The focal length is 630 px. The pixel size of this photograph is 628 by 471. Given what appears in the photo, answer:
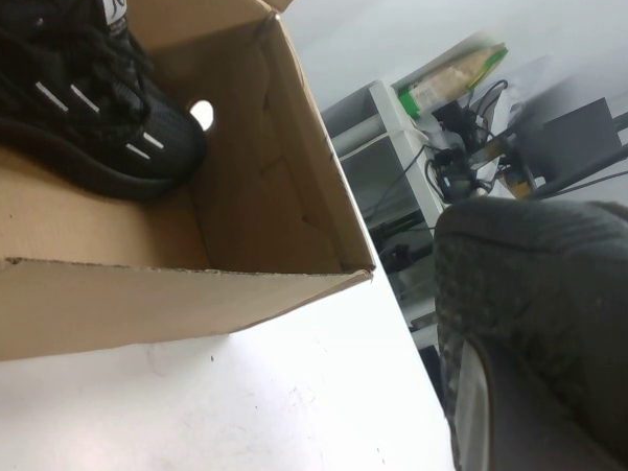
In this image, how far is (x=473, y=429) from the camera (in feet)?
0.256

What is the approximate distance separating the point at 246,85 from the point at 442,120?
4.475ft

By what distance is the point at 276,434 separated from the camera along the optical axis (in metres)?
0.480

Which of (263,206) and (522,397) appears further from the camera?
(263,206)

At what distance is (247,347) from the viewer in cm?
49.7

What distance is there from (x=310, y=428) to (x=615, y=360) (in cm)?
46.5

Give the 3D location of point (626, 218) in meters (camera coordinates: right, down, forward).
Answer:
(0.053, -0.003, 0.109)

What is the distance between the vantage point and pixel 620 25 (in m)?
1.873

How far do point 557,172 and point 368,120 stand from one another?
1.064 metres

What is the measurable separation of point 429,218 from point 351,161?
269 millimetres

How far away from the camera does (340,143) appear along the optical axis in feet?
5.134

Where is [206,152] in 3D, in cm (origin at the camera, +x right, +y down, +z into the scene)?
(-8.0, -6.2, 47.5)

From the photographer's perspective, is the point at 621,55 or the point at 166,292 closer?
the point at 166,292

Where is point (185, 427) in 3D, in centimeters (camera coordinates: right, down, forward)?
(-8.2, 12.2, 40.0)

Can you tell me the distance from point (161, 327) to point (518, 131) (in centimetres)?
219.1

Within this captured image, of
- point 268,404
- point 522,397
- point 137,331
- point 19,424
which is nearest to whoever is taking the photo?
point 522,397

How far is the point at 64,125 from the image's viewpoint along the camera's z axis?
338 millimetres

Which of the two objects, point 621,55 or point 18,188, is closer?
point 18,188

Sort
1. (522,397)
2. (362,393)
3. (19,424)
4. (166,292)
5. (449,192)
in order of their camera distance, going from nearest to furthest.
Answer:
(522,397)
(166,292)
(19,424)
(362,393)
(449,192)

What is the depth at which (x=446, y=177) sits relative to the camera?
5.493 ft

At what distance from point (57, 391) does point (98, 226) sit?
0.106 metres

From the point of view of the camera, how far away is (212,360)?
1.481ft

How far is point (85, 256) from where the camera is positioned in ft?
1.219
